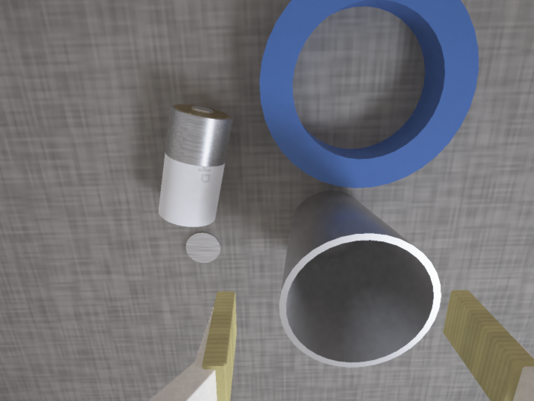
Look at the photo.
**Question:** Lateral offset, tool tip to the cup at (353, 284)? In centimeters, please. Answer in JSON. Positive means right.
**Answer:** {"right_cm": 3.2}

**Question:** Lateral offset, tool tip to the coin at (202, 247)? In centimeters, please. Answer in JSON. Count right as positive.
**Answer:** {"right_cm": -6.1}

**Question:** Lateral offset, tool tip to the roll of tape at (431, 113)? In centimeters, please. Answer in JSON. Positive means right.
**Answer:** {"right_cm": 6.6}

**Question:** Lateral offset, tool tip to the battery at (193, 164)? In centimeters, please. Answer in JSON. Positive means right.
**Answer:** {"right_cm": -5.7}

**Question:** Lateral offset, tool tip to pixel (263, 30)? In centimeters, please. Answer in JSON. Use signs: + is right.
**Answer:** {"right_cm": -2.1}

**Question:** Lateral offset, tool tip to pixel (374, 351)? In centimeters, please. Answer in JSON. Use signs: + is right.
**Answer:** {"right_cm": 3.2}

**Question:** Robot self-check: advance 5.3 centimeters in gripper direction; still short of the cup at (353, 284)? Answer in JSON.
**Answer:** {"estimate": true}

